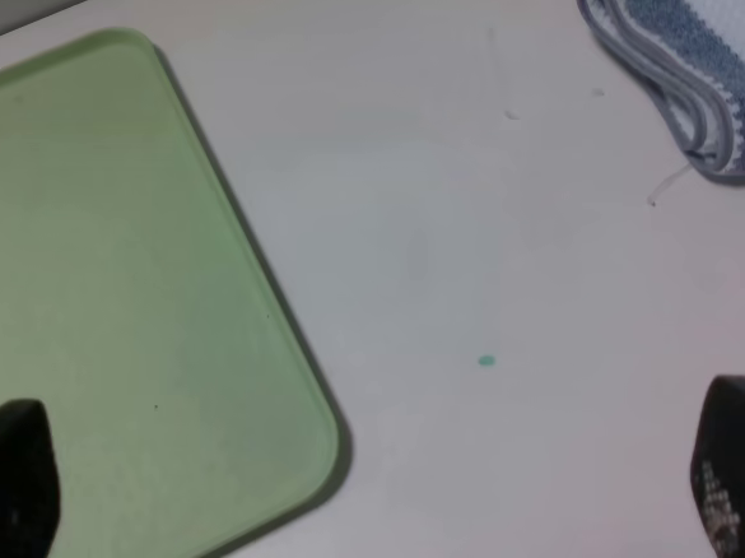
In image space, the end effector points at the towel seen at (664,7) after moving up.
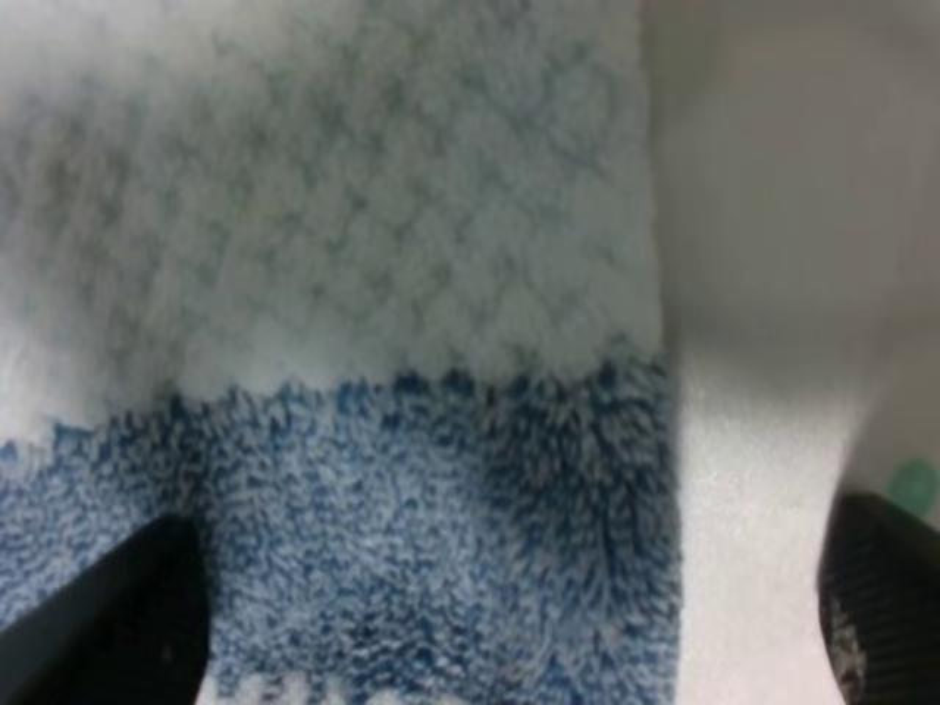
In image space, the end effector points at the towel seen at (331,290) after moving up.
